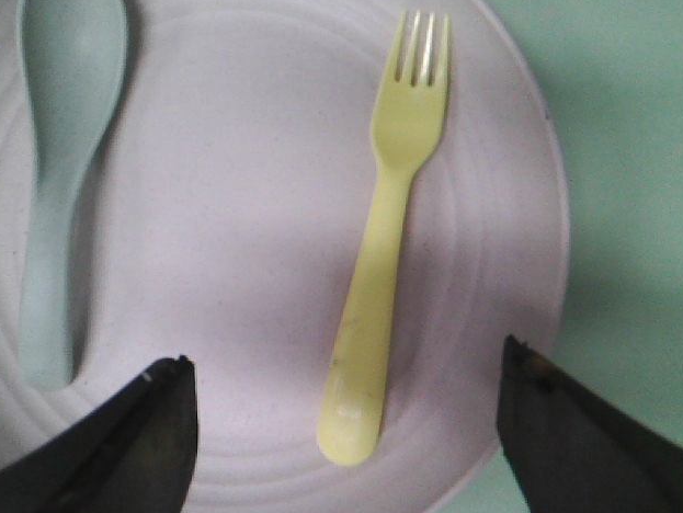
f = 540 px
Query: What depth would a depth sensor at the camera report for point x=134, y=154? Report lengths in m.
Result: About 0.199 metres from the camera.
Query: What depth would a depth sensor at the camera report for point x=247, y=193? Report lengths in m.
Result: About 0.200 metres from the camera.
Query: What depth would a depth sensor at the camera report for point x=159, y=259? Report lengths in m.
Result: About 0.199 metres from the camera.
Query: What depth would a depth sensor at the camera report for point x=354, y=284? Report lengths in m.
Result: About 0.190 metres from the camera.
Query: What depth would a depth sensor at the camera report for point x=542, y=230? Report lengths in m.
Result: About 0.195 metres from the camera.
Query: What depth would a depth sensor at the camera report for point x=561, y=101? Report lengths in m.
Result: About 0.200 metres from the camera.
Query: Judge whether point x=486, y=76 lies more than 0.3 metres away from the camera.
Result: No
